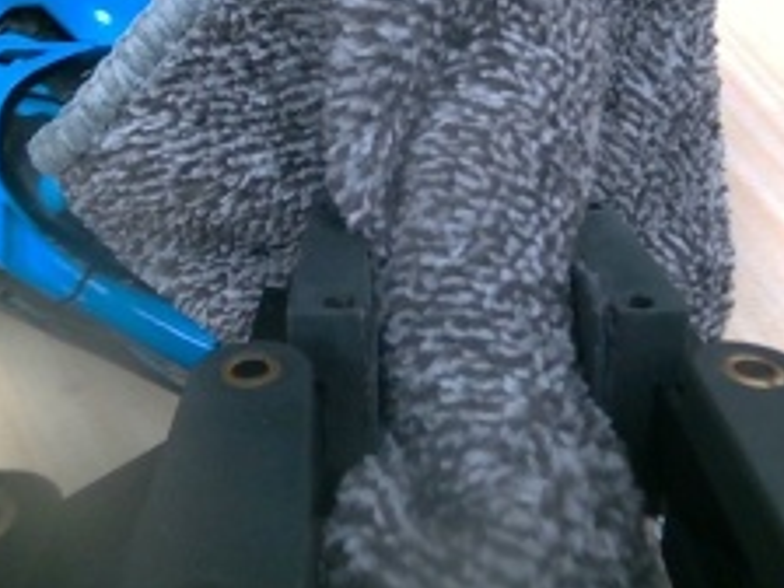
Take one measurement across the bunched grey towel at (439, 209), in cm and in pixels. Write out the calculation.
Real size ≈ 9.5 cm
Edge pixels: (71, 209), (726, 209)
Size in pixels = 726 - 71 = 655 px
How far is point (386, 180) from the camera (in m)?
0.088
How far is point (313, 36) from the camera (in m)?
0.093
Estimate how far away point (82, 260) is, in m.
0.110
